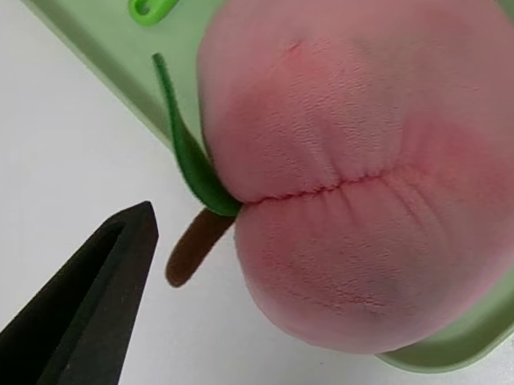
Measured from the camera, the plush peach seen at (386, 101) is 139 millimetres away.
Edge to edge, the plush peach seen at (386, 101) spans 109 millimetres.
